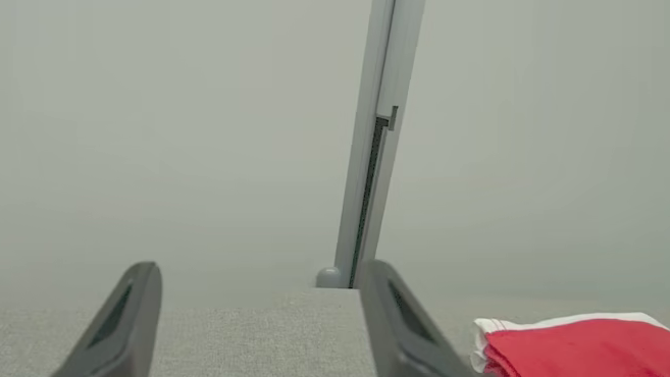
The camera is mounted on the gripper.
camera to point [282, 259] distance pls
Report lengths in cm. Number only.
80.0
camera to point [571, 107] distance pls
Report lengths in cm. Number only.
77.8
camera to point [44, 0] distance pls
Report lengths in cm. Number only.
63.0
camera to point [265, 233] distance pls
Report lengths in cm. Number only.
78.2
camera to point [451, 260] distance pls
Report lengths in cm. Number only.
82.9
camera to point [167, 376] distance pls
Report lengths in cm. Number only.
30.7
